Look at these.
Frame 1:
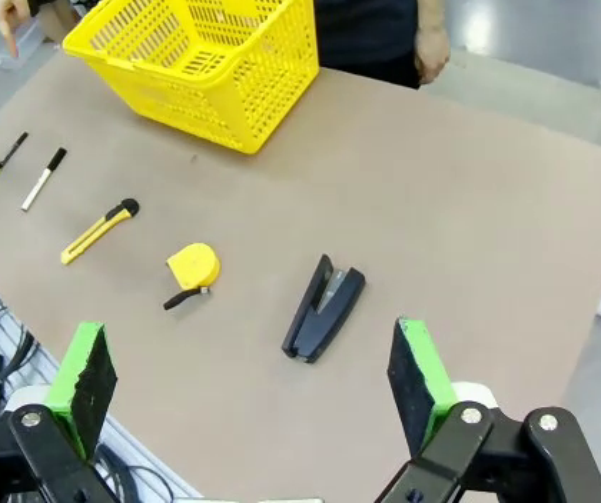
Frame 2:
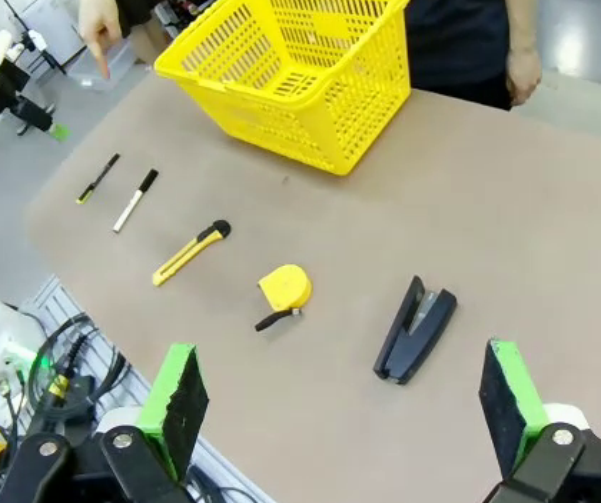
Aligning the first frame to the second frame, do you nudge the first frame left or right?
right
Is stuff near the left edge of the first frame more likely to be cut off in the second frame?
no
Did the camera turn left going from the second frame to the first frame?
no
